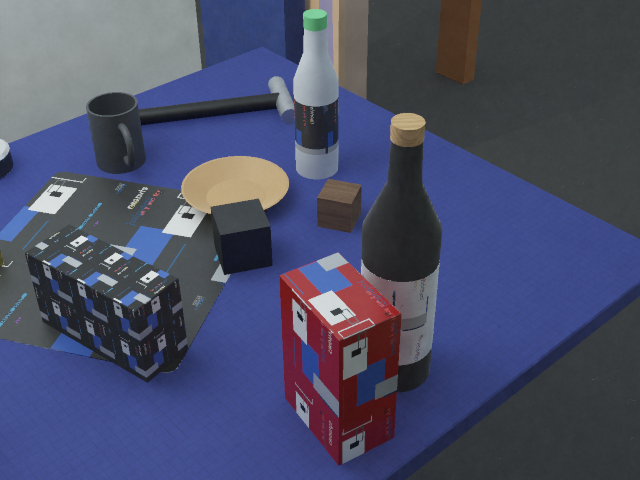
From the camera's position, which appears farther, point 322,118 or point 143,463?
point 322,118

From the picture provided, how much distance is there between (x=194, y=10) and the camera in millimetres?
1744

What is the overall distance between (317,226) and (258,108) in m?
0.310

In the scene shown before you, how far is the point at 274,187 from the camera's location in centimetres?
123.1

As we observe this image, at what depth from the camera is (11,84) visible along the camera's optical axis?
155.5cm

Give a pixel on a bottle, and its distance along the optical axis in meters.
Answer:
[405,249], 0.834 meters

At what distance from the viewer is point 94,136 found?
4.133 feet

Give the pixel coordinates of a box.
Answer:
(340,356)

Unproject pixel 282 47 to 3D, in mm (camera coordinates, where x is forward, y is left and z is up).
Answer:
(2369, 98, 501)

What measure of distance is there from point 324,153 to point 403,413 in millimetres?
442

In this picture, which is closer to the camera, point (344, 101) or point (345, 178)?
point (345, 178)

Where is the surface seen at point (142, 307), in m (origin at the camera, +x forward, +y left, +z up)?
(0.906, 0.177, -0.067)

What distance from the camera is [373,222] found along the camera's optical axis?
2.772ft

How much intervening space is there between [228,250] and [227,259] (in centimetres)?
1.3

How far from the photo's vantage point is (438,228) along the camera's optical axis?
33.49 inches

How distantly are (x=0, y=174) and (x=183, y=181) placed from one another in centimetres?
26.4

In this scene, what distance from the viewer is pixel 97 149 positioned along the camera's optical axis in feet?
4.169

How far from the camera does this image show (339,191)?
116.3 centimetres
